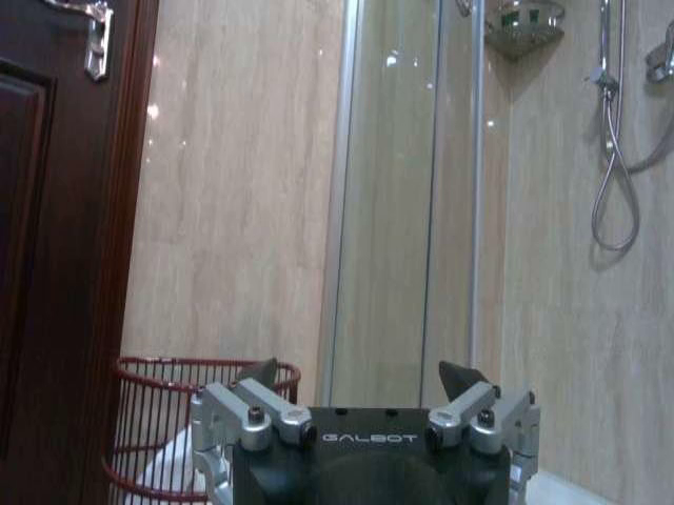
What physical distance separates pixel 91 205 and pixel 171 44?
0.34 metres

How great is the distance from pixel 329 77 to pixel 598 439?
1.16 meters

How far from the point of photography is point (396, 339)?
29.16 inches

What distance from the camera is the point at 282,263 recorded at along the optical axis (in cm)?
91.5

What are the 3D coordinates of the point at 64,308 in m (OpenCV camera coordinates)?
(-0.625, 0.088, 0.758)

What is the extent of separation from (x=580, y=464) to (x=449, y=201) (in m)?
0.89

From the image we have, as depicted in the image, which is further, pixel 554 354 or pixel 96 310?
pixel 554 354

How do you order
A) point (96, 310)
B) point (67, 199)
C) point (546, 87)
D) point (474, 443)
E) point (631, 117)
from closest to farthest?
point (474, 443) → point (96, 310) → point (67, 199) → point (631, 117) → point (546, 87)

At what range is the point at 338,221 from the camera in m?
0.97

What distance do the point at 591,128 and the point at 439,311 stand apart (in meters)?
0.94

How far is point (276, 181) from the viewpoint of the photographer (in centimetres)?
91.5

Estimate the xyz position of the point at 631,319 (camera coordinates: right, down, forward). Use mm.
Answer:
(859, 142, 1029)

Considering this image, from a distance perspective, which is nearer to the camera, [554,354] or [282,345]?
[282,345]

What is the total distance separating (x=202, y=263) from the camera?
81.5 centimetres

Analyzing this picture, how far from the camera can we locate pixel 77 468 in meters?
0.69

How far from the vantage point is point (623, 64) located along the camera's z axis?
1129 millimetres

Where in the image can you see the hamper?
(159,430)

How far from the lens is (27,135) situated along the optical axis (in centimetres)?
73.5
